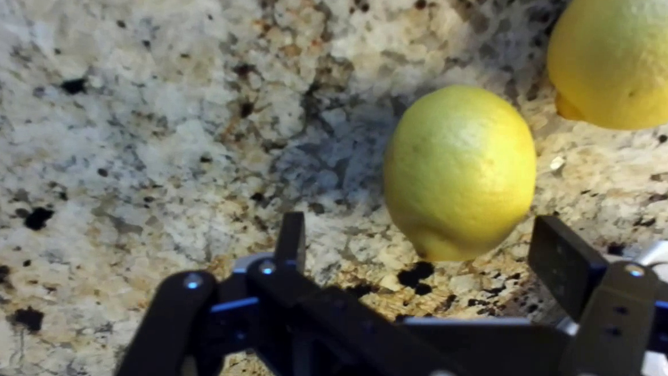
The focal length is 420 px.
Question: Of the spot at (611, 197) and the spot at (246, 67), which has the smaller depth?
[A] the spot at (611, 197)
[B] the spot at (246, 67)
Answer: B

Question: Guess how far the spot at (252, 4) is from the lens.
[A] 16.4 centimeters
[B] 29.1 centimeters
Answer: A

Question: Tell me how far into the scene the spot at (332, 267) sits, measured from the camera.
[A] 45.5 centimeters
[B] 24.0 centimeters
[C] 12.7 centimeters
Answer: B

